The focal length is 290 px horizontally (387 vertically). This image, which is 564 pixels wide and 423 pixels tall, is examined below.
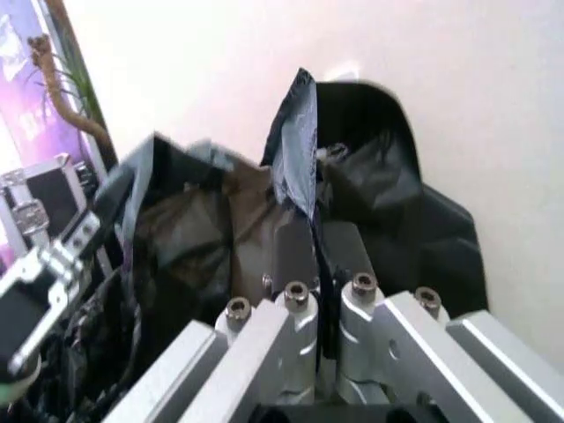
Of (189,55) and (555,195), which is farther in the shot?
(189,55)

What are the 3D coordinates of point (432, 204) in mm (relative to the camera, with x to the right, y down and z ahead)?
(217, -8, 397)

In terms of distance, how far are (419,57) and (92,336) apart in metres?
0.851

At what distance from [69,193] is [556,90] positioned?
1.236m

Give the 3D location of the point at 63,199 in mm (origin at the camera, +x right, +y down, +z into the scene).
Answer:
(-731, -31, 968)

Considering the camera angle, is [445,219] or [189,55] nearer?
[445,219]

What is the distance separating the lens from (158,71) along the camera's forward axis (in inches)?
23.06

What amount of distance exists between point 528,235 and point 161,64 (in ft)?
2.137

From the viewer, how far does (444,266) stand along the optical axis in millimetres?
406

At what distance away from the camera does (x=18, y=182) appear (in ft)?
2.847

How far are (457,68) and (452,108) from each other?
38 millimetres

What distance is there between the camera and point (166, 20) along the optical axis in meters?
0.539

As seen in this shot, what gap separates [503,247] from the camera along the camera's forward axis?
38.9 cm

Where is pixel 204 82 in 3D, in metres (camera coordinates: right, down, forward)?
(-0.139, -0.184, 0.542)

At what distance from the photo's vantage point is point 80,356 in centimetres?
70.6

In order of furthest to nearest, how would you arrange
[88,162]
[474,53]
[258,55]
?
[88,162], [258,55], [474,53]

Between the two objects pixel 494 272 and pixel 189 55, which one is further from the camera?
pixel 189 55

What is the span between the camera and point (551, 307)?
0.382 meters

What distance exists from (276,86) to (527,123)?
0.344 meters

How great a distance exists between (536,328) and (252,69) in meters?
0.520

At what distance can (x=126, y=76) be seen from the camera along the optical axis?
63.1 cm

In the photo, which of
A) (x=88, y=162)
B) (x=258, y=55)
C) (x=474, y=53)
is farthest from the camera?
(x=88, y=162)

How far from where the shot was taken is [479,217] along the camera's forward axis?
392 mm
